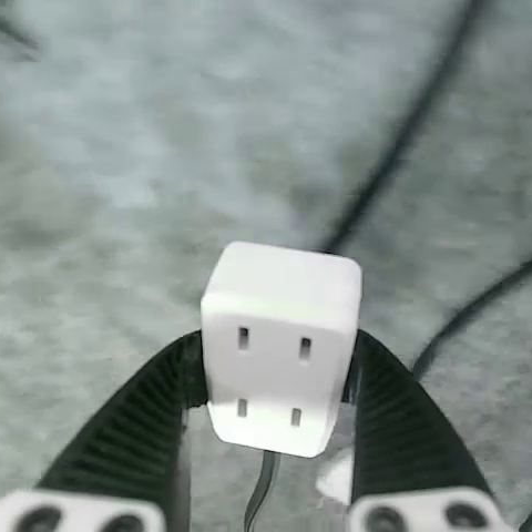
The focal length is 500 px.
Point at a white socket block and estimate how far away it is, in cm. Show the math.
Location: (282, 345)
Endpoints: (202, 336), (350, 361)
Size in the image = sqrt((350 - 202)^2 + (361 - 336)^2) = 150 px
Actual size ≈ 3.5 cm
Distance = focal length * actual size / size in the image = 500 * 3.5 / 150 = 11.7 cm
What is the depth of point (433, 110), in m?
0.131
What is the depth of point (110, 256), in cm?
15.8
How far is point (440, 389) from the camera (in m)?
0.179
